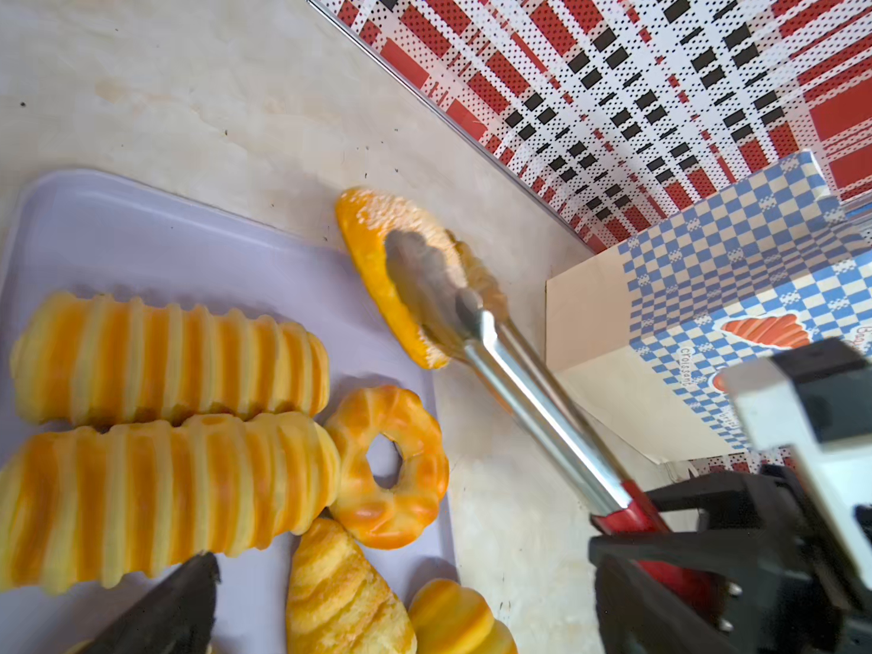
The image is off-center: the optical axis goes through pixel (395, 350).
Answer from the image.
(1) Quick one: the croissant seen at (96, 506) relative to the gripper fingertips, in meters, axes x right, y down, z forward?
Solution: (-0.116, 0.004, 0.056)
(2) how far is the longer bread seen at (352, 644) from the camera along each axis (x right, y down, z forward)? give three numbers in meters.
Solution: (-0.027, 0.141, 0.204)
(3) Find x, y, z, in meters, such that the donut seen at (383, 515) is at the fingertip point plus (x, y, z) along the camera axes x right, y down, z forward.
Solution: (-0.013, 0.049, 0.162)
